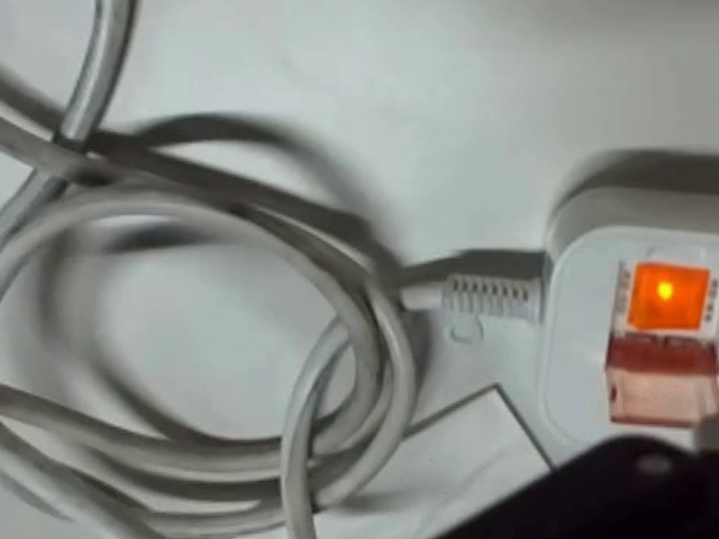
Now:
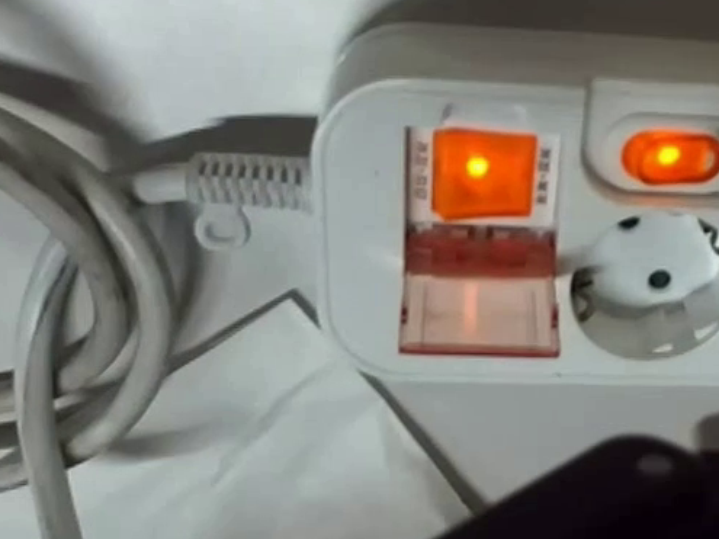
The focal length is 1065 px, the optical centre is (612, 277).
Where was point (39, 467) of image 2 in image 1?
[296, 508]
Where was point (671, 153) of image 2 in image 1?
out of view
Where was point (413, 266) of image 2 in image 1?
[611, 362]
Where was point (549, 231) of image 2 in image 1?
[712, 341]
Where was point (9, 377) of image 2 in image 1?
[277, 440]
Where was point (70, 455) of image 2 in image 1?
[316, 504]
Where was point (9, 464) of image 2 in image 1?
[264, 510]
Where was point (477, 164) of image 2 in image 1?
[664, 289]
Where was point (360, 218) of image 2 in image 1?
[578, 326]
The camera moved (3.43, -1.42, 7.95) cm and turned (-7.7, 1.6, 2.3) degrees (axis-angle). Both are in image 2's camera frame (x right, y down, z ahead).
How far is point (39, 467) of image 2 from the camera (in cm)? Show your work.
In image 1: (296, 508)
Lens distortion: small
Corrected for the turn = (296, 508) rotated by (7.7, -1.6, -2.3) degrees = (277, 376)
Parallax in x = 277 - 39 = 238 px
Pixels from centre = 277 - 612 = -335 px
Depth = (focal length × move right - pixels from centre × move ahead) / parallax = (1065 × 3.43 - (-335) × 7.95) / 238 = (3652.95 - (-2663.25)) / 238 = 6316.2 / 238 = 26.5 cm
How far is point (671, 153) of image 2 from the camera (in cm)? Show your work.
In image 1: out of view, so can't triangulate
Depth ≈ 22.7 cm
